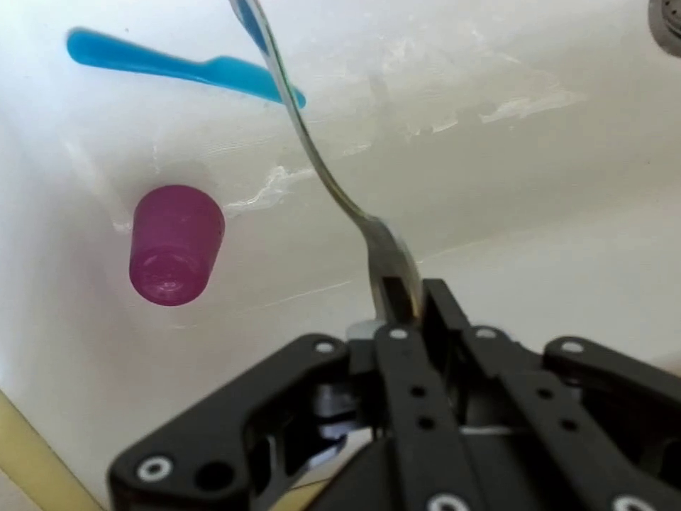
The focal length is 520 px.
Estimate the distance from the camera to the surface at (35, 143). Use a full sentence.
The distance from the camera to the surface at (35, 143) is 0.379 m.
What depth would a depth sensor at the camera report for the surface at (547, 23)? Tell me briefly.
The camera depth at the surface at (547, 23) is 0.418 m.
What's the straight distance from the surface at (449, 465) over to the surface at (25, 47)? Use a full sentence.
The distance of the surface at (449, 465) from the surface at (25, 47) is about 0.403 m.
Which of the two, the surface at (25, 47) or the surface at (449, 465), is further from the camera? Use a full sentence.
Ranking the surface at (25, 47) and the surface at (449, 465) by depth, the farther comes out as the surface at (25, 47).
